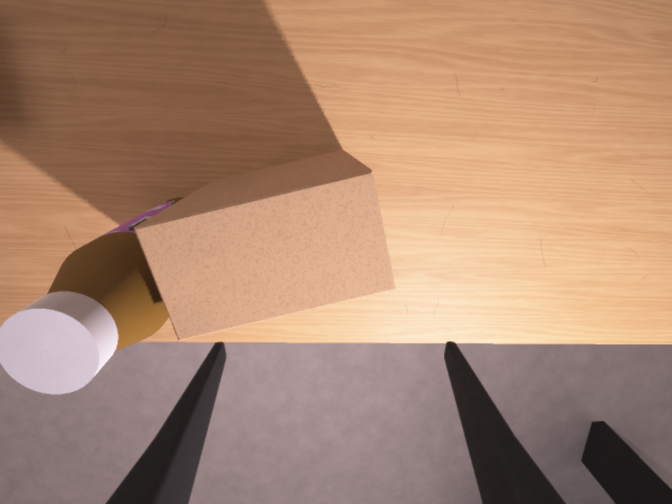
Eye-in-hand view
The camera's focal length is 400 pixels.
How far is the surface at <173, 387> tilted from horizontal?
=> around 0°
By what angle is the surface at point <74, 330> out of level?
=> around 0°
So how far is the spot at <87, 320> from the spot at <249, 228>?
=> around 57 mm
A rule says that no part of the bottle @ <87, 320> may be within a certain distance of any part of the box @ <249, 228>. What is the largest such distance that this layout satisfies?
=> around 4 mm
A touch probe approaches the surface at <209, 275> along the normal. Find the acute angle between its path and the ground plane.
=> around 90°
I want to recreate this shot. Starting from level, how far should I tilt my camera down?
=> around 72°
